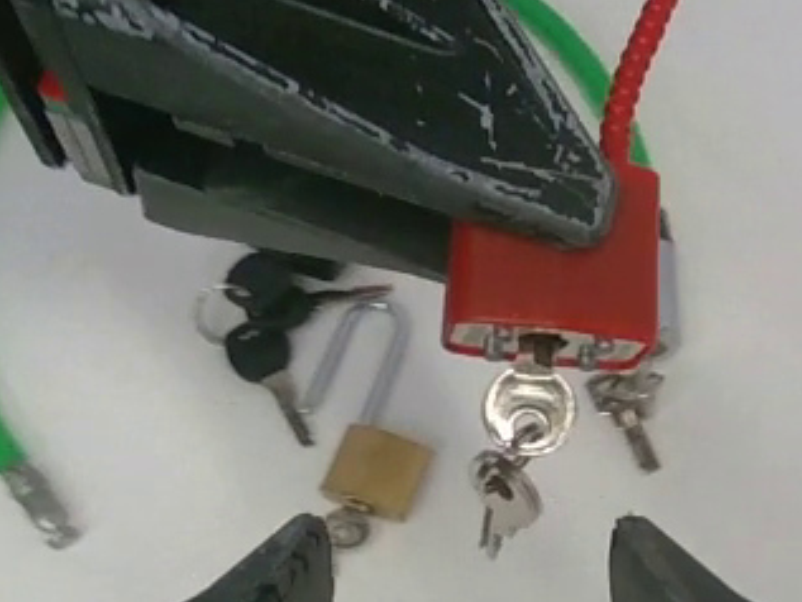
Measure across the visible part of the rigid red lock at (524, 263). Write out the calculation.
True size ~ 3.3 cm
Endpoints: (451, 261), (658, 269)
Size in the image = sqrt((658 - 451)**2 + (269 - 261)**2) = 207 px
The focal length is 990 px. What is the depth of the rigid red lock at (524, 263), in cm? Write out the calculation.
Depth = focal length * true size / size in the image = 990 * 3.3 / 207 = 15.8 cm
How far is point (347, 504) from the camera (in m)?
0.329
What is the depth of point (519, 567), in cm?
32.6
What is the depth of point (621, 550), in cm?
13.8
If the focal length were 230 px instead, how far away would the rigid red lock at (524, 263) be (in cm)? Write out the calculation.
Depth = focal length * true size / size in the image = 230 * 3.3 / 207 = 3.7 cm
